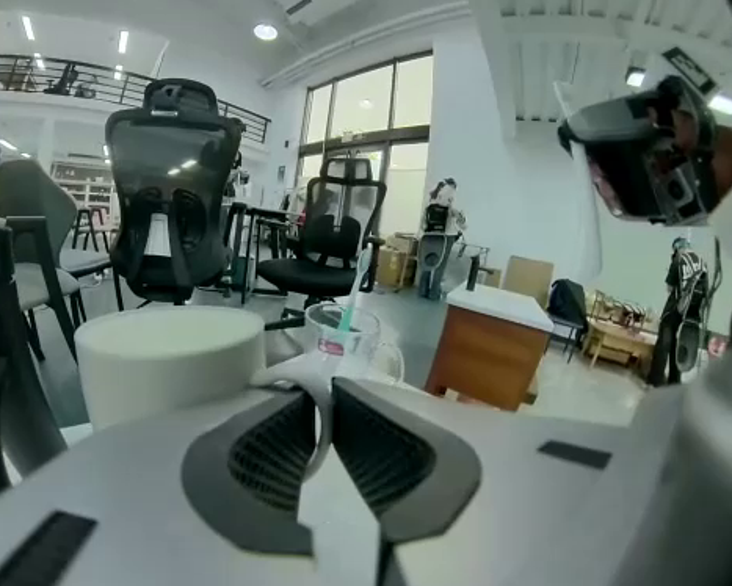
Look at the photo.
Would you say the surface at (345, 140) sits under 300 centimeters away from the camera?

no

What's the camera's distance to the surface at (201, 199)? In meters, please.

~0.699 meters

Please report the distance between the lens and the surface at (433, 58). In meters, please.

~2.946 meters

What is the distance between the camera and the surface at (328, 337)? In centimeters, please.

~22.6 centimeters

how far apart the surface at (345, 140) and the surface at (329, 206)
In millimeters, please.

~3962 millimeters

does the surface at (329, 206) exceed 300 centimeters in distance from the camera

no

